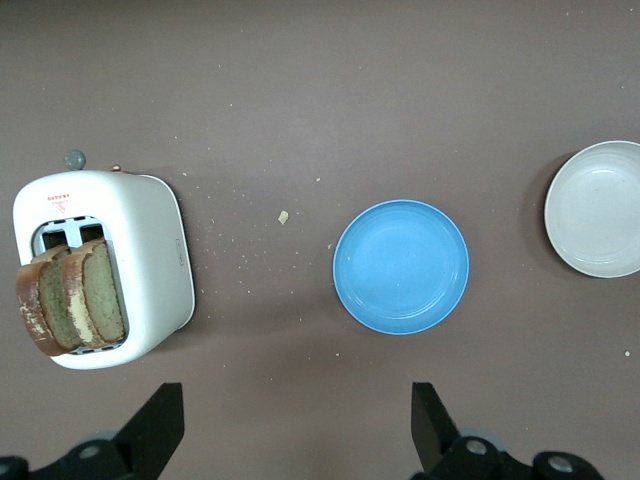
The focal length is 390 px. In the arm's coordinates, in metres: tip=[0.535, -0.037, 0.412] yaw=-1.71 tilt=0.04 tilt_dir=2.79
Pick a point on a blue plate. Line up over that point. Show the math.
Blue plate: pixel (401, 259)
Where the gripper would land: (318, 251)
Error right in the image ≈ 0.123 m
Error up in the image ≈ -0.015 m
Image right, in the arm's axes = (cos(yaw), sin(yaw)) = (cos(-1.71), sin(-1.71)) = (-0.139, -0.990)
Image up, in the arm's axes = (-sin(yaw), cos(yaw)) = (0.990, -0.139)
Move = error right × image right + error up × image up = 0.123 × (-0.139, -0.990) + (-0.015) × (0.990, -0.139) = (-0.032, -0.120) m
New position = tip + move = (0.535, -0.037) + (-0.032, -0.120) = (0.503, -0.157) m
Distance to move = √((-0.032)² + (-0.120)²) = 0.124 m
Already lined up (within 0.02 m)? 0.124 ≥ 0.02, so no
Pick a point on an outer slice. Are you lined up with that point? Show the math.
Outer slice: pixel (38, 280)
Where the gripper would land: (318, 251)
Error right in the image ≈ -0.263 m
Error up in the image ≈ 0.008 m, after correcting for the viewing angle (in raw pixels, the point is below the landing spot)
Image right, in the arm's axes = (cos(yaw), sin(yaw)) = (cos(-1.71), sin(-1.71)) = (-0.139, -0.990)
Image up, in the arm's axes = (-sin(yaw), cos(yaw)) = (0.990, -0.139)
Move = error right × image right + error up × image up = -0.263 × (-0.139, -0.990) + 0.008 × (0.990, -0.139) = (0.044, 0.259) m
New position = tip + move = (0.535, -0.037) + (0.044, 0.259) = (0.579, 0.222) m
Distance to move = √(0.044² + 0.259²) = 0.263 m
Lined up (within 0.02 m)? 0.263 ≥ 0.02, so no
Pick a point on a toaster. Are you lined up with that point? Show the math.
Toaster: pixel (76, 207)
Where the gripper would land: (318, 251)
Error right in the image ≈ -0.254 m
Error up in the image ≈ 0.075 m
Image right, in the arm's axes = (cos(yaw), sin(yaw)) = (cos(-1.71), sin(-1.71)) = (-0.139, -0.990)
Image up, in the arm's axes = (-sin(yaw), cos(yaw)) = (0.990, -0.139)
Move = error right × image right + error up × image up = -0.254 × (-0.139, -0.990) + 0.075 × (0.990, -0.139) = (0.110, 0.241) m
New position = tip + move = (0.535, -0.037) + (0.110, 0.241) = (0.645, 0.204) m
Distance to move = √(0.110² + 0.241²) = 0.265 m
Lined up (within 0.02 m)? 0.265 ≥ 0.02, so no
